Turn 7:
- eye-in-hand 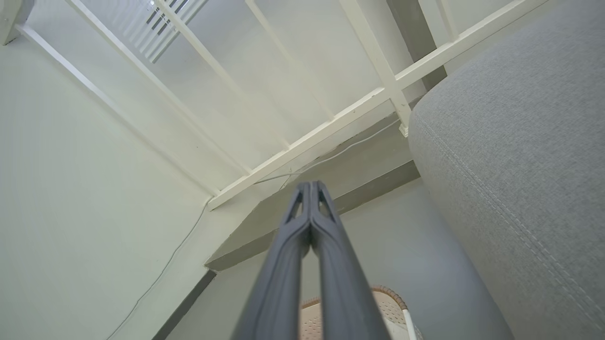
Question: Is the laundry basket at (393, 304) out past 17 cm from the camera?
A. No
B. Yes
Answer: B. Yes

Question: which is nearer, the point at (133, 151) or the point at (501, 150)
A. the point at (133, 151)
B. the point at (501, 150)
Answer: B. the point at (501, 150)

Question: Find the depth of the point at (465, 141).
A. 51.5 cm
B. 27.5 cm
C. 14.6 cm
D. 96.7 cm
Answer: B. 27.5 cm

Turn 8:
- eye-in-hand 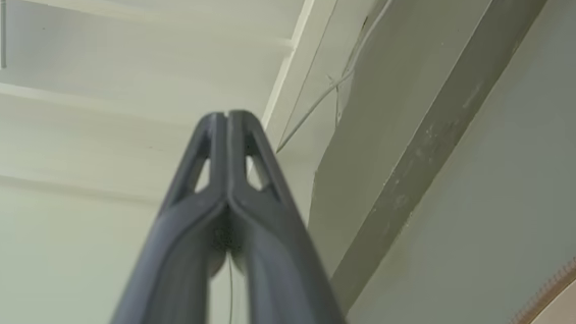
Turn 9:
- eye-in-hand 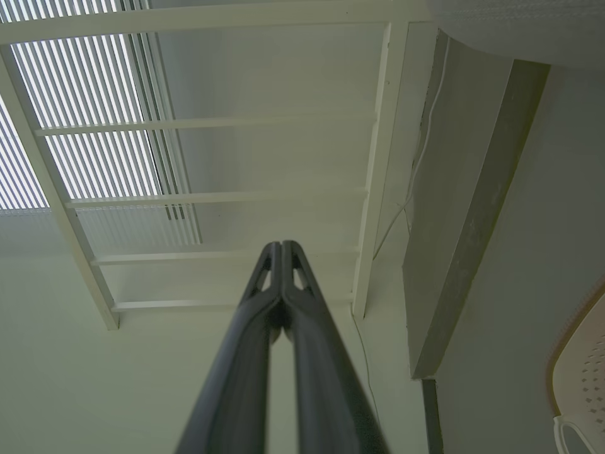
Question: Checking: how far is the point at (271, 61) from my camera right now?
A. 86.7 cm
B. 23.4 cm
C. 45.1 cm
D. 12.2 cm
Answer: A. 86.7 cm

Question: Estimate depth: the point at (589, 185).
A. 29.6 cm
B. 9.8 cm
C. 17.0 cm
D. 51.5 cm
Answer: D. 51.5 cm

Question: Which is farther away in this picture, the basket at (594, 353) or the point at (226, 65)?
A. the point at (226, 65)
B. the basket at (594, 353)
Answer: A. the point at (226, 65)

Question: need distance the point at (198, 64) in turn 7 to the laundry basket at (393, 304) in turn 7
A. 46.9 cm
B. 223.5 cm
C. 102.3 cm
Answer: C. 102.3 cm

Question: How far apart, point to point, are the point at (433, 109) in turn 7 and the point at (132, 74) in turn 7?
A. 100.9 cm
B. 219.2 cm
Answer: A. 100.9 cm

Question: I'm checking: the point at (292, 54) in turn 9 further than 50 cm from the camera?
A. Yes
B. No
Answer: A. Yes

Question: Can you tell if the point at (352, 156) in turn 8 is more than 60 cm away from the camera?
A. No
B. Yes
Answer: B. Yes

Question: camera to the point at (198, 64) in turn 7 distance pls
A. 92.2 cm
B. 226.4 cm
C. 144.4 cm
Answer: A. 92.2 cm

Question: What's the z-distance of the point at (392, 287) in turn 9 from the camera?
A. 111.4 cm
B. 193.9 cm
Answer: A. 111.4 cm

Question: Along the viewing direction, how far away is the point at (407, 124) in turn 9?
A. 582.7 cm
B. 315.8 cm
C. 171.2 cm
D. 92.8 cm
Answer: D. 92.8 cm

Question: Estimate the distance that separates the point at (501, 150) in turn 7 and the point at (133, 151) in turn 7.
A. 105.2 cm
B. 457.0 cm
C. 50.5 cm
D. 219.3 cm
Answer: A. 105.2 cm

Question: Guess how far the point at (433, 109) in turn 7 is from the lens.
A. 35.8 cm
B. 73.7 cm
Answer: A. 35.8 cm

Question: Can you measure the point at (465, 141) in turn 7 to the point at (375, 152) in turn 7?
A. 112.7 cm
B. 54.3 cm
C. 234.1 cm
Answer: B. 54.3 cm

